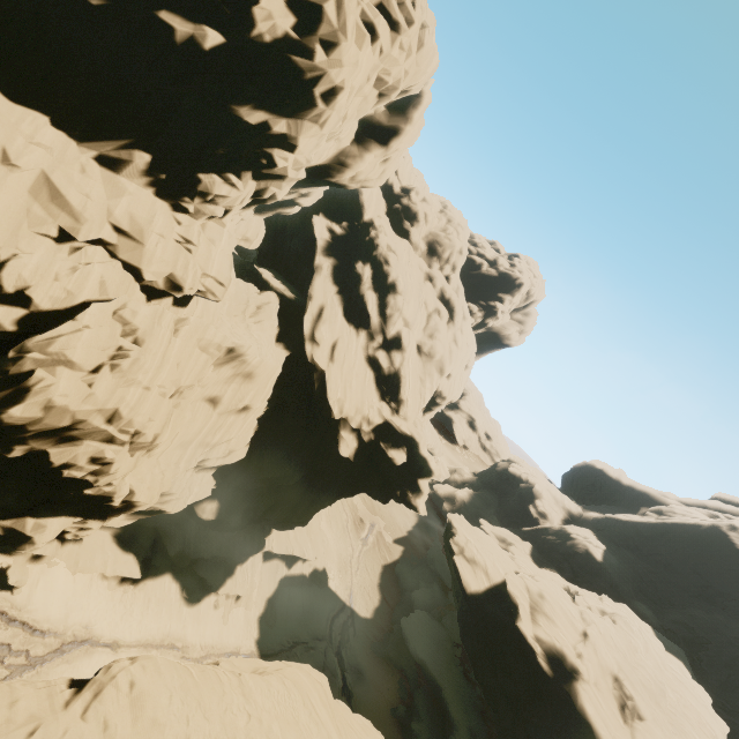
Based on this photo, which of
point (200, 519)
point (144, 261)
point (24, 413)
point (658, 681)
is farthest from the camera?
point (658, 681)

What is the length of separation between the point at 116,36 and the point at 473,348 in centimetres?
4210

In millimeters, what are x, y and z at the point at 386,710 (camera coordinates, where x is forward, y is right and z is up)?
(37125, 1682, -34283)

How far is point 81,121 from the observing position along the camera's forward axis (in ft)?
48.4

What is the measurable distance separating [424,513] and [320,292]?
75.9 ft

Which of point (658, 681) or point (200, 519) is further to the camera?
point (658, 681)

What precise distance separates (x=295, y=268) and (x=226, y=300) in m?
12.5

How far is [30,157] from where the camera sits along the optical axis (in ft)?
44.3

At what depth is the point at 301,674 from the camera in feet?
68.0

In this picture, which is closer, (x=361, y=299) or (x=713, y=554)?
(x=361, y=299)

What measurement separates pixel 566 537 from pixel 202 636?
53924 mm

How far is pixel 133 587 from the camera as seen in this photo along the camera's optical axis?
2658 cm

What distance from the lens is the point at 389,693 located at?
3900cm

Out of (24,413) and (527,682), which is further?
(527,682)

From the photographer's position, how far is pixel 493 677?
118 feet

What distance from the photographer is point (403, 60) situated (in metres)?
19.5

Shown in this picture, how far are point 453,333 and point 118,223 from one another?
34100 mm

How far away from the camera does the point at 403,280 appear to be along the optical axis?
39.2 meters

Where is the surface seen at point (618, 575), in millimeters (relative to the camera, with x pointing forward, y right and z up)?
(54250, 36534, -30261)

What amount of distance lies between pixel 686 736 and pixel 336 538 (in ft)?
130

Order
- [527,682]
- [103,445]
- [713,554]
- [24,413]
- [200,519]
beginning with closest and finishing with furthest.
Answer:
[24,413] → [103,445] → [200,519] → [527,682] → [713,554]

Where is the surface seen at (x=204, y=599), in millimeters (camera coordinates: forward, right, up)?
(30781, -13707, -19190)

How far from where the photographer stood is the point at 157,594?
2780cm
